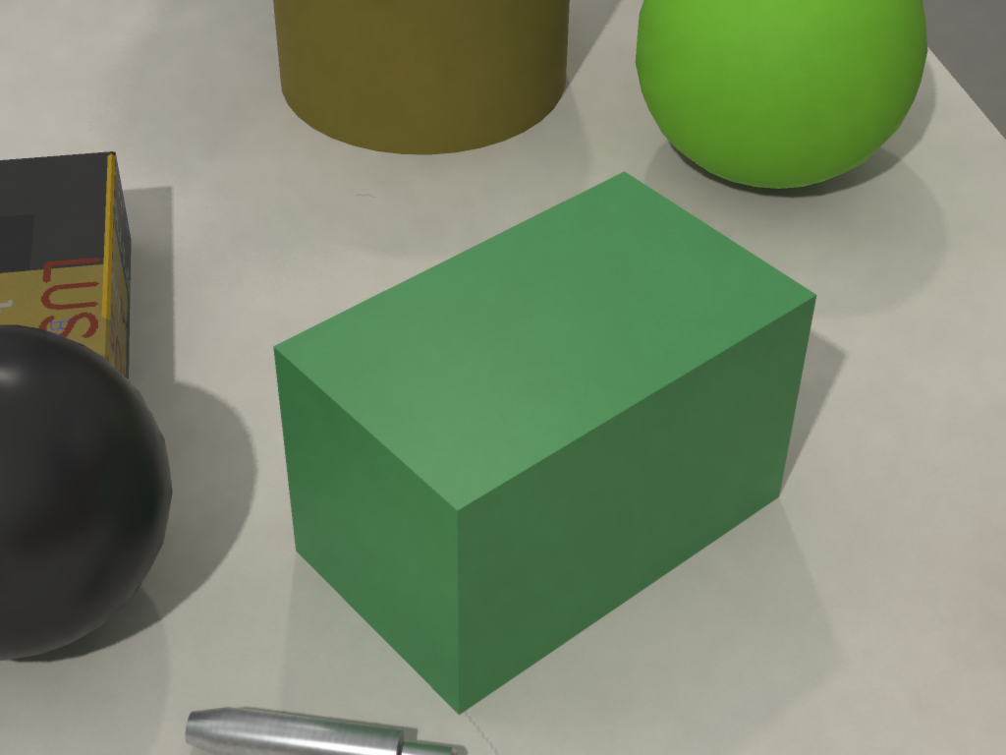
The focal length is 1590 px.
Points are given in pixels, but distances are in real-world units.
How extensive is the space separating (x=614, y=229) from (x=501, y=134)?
138 mm

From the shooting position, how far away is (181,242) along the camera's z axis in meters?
0.43

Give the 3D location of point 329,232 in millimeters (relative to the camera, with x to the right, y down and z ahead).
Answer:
(-48, -40, 439)

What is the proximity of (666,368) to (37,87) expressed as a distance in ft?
0.88

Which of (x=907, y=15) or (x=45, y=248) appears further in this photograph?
(x=907, y=15)

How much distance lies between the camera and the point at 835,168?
433 mm

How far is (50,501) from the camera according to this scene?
290mm

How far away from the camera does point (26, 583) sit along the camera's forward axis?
292 millimetres

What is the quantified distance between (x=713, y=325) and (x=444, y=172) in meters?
0.16

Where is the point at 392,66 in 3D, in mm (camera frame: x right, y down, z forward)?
(-31, -88, 449)

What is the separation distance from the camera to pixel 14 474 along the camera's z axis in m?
0.29

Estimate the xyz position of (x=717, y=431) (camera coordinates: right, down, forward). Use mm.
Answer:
(44, 11, 329)

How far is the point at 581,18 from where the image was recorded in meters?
0.53

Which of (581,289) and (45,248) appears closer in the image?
(581,289)

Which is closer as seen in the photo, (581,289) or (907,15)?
(581,289)

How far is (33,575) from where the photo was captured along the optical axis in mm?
292

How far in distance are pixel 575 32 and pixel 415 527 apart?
26.9 centimetres

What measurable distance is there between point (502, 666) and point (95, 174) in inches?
6.85

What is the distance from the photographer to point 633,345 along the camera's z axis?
12.35 inches

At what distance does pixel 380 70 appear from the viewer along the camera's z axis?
1.478 ft

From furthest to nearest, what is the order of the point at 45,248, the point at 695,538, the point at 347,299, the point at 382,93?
the point at 382,93 → the point at 347,299 → the point at 45,248 → the point at 695,538

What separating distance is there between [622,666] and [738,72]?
0.17m

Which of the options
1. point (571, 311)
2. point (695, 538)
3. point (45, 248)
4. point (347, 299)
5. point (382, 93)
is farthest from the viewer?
point (382, 93)
